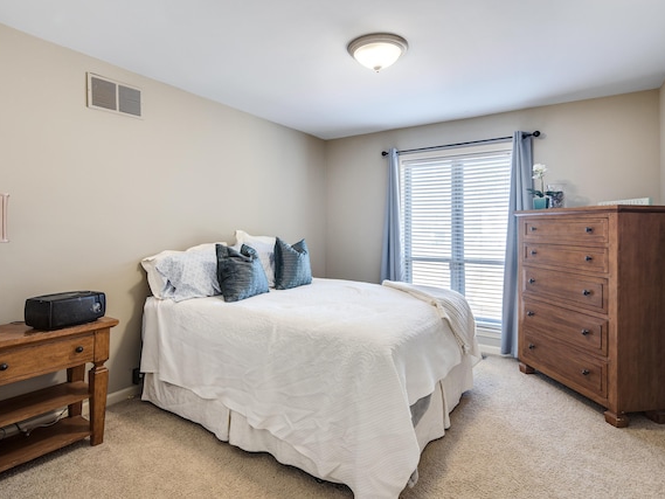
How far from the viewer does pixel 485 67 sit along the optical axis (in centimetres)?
269

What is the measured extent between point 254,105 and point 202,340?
226 centimetres

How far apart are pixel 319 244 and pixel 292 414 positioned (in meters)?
3.05

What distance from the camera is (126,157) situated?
9.27ft

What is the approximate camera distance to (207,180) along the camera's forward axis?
3.40 metres

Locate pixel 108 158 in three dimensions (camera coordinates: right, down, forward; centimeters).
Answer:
(-159, -65, 272)

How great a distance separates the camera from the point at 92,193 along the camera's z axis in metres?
2.64

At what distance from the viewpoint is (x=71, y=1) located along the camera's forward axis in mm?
1992

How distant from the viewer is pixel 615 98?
126 inches

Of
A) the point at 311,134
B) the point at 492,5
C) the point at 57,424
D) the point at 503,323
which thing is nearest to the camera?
the point at 492,5

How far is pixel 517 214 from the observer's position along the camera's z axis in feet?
10.5

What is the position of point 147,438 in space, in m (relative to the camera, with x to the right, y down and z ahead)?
(-1.11, 1.14, 2.30)

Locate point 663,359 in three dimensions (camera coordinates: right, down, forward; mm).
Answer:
(2157, 715, 2406)

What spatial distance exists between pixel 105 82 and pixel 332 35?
1.64 metres

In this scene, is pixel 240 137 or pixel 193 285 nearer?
pixel 193 285

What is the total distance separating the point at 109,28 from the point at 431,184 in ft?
10.4

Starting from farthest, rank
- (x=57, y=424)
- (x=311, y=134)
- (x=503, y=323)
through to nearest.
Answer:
(x=311, y=134) > (x=503, y=323) > (x=57, y=424)

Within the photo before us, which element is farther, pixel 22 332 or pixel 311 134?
pixel 311 134

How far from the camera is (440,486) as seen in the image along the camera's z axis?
182cm

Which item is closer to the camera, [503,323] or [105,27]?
[105,27]

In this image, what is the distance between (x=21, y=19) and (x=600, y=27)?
3.30m

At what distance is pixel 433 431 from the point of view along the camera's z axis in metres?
2.18

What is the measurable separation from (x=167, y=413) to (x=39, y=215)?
1520 millimetres
